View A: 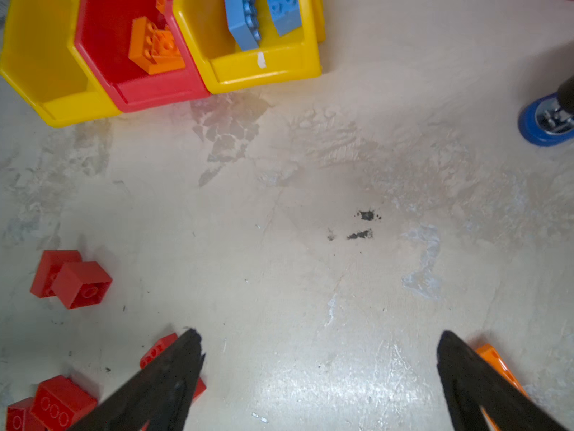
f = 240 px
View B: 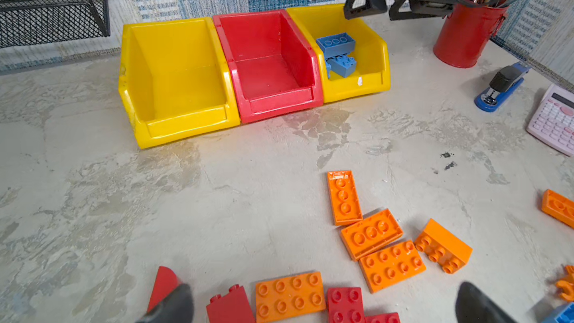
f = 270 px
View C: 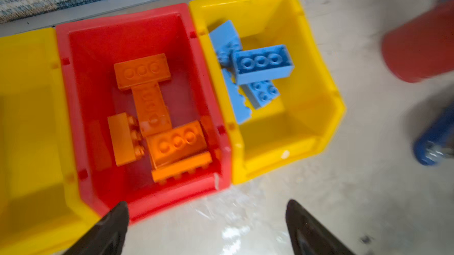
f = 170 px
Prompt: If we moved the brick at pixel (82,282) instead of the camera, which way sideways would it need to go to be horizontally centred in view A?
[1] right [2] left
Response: [1] right

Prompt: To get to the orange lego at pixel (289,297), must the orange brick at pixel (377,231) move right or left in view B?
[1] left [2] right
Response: [1] left

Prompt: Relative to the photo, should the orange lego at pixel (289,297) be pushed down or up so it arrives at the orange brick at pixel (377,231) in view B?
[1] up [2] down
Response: [1] up

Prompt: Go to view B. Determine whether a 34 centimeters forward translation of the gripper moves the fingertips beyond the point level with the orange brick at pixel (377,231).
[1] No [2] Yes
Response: [2] Yes

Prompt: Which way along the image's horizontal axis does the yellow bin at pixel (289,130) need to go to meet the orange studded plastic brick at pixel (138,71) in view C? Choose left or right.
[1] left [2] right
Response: [1] left

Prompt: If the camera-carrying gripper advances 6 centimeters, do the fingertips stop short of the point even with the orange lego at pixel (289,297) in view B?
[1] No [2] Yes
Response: [2] Yes

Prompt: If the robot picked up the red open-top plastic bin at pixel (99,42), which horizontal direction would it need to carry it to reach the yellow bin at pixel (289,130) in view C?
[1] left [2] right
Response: [2] right

